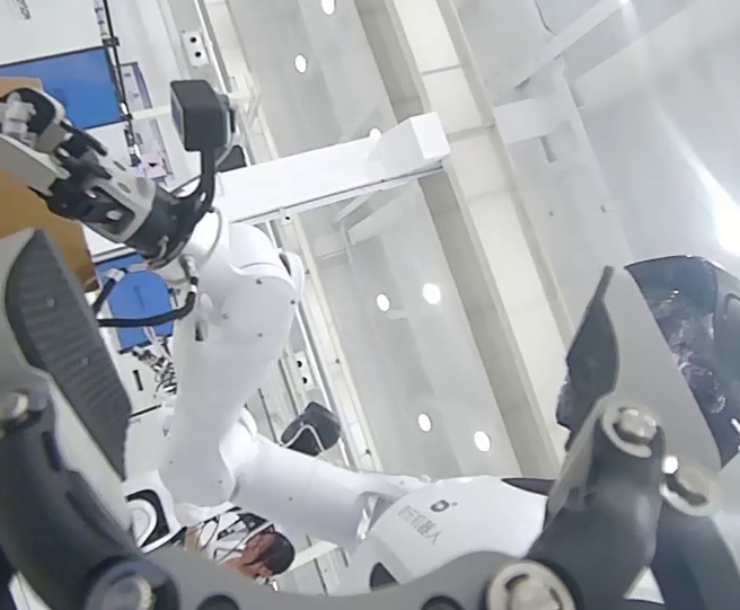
Does the surface at 334,217 sit beyond the 3 meters mark from the camera?
Yes.
Would you say the surface at 597,159 or the surface at 269,121 is farther from the camera?
surface at 269,121
checking depth order, the surface at 149,521 or the surface at 466,49 nearer the camera?
surface at 149,521
